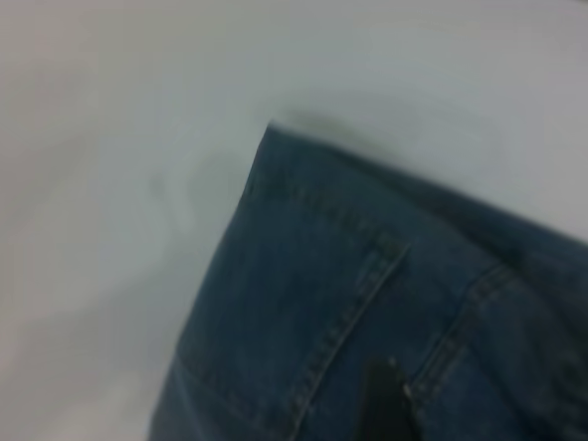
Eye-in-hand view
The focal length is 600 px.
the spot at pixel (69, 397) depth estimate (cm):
42
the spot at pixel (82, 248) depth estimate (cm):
44
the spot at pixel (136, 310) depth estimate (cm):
40
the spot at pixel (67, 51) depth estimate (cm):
49
